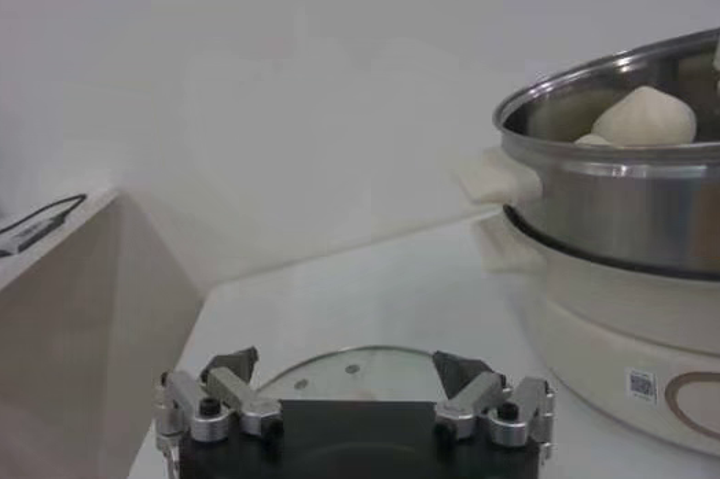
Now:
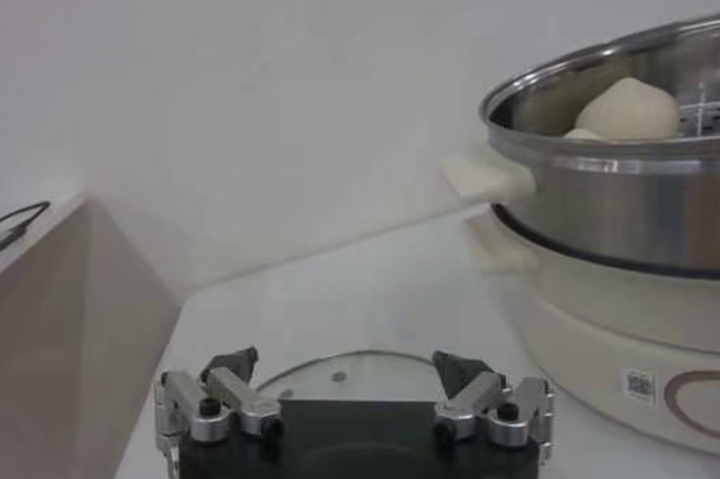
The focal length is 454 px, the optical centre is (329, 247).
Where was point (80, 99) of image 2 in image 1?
[118, 98]
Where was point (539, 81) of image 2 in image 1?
[554, 89]
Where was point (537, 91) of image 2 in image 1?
[553, 99]
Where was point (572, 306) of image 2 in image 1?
[577, 307]
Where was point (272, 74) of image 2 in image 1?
[299, 78]
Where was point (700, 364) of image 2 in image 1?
[698, 365]
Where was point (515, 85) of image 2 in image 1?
[531, 93]
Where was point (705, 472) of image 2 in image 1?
[705, 474]
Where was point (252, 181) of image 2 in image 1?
[276, 181]
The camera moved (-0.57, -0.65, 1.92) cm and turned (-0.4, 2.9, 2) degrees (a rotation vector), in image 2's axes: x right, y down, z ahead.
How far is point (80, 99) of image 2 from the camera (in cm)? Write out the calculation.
Match in image 1: (118, 98)
Lens distortion: small
Corrected for the turn = (118, 98) rotated by (0.4, -2.9, -2) degrees = (83, 99)
Disparity in x = 83 − 80 = 3 px, too small to triangulate
Estimated depth ≈ 59.7 cm
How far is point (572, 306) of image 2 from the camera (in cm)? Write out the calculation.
Match in image 1: (577, 307)
Lens distortion: small
Corrected for the turn = (577, 307) rotated by (0.4, -2.9, -2) degrees = (550, 294)
Disparity in x = 550 − 572 = -22 px
Pixels from centre = 550 − 329 = 221 px
Depth = (focal length × move right − pixels from centre × move ahead) / disparity = (454 × (-0.57) − 221 × 1.92) / (-22) = (-258.78 − 424.32) / (-22) = -683.1 / (-22) = 31.1 cm
